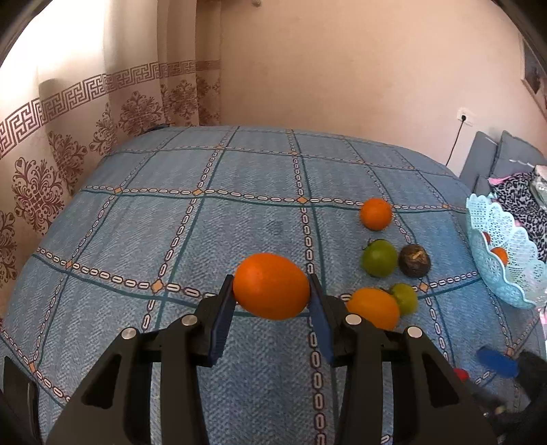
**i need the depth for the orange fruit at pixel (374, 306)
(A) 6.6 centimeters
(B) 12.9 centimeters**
(B) 12.9 centimeters

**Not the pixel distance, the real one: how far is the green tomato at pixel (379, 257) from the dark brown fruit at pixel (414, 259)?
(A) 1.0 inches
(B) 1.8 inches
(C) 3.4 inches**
(B) 1.8 inches

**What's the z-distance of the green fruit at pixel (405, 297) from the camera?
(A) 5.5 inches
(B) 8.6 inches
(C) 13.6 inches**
(A) 5.5 inches

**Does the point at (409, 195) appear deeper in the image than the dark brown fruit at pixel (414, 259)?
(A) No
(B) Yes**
(B) Yes

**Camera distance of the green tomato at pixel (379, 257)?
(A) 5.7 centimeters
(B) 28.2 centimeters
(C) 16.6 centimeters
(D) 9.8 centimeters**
(C) 16.6 centimeters

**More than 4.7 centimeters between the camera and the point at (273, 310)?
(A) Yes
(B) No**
(A) Yes

